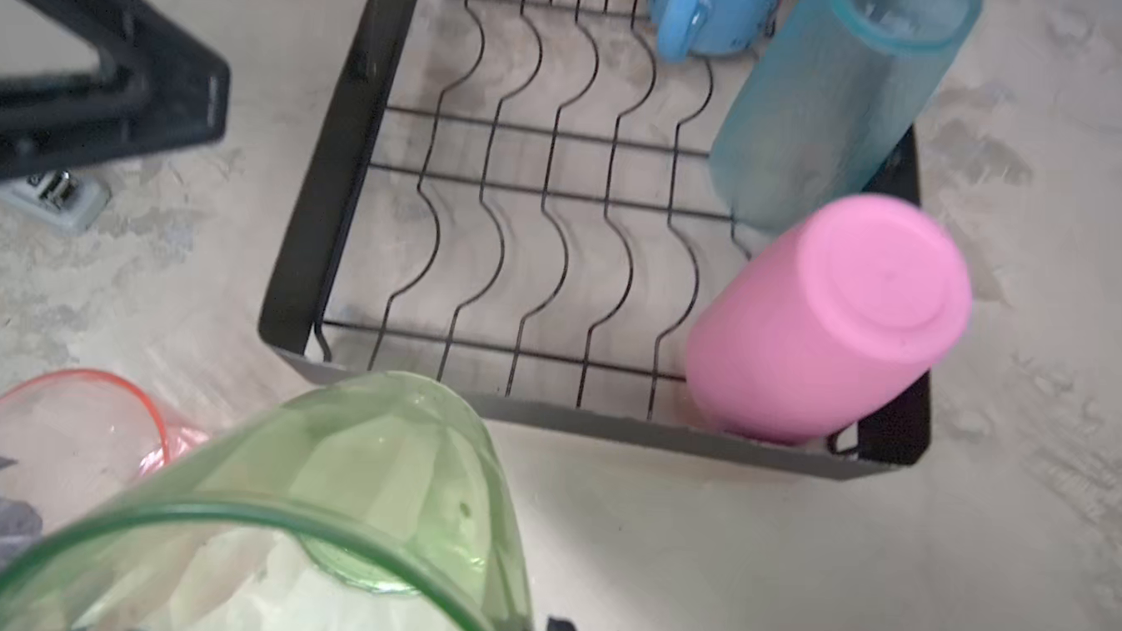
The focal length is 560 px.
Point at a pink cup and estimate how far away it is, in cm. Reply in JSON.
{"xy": [841, 313], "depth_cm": 19.1}
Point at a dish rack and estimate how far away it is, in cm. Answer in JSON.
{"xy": [514, 240], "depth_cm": 33.0}
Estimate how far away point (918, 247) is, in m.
0.197
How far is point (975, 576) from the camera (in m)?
0.284
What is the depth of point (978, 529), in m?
0.291
